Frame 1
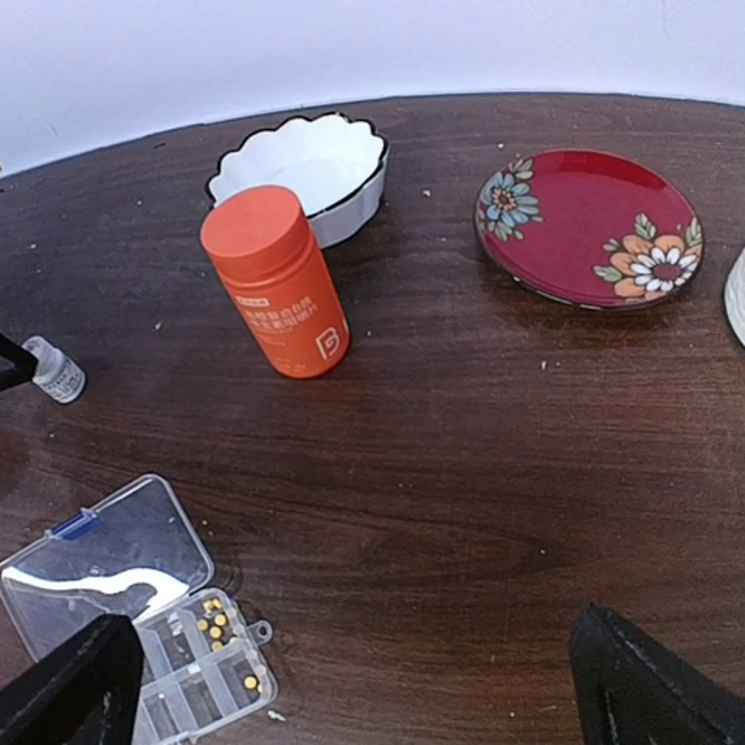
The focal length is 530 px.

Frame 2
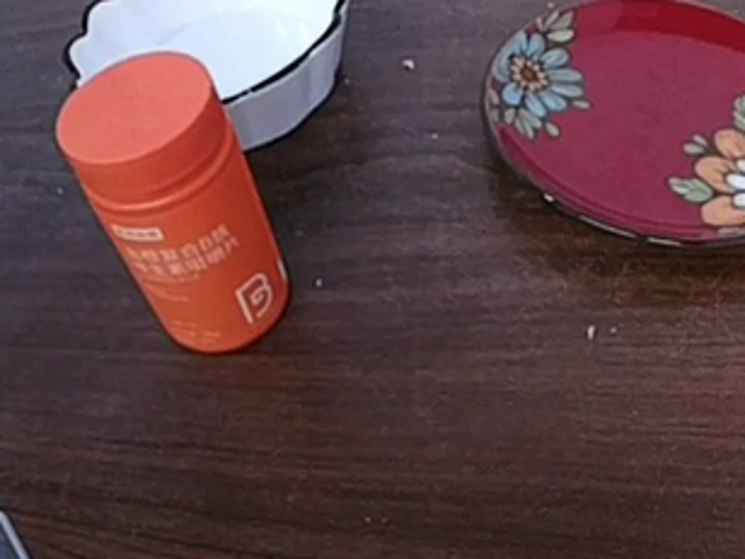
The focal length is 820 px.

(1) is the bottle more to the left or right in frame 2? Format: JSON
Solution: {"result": "left"}
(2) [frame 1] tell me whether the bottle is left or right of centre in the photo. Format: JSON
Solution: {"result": "left"}
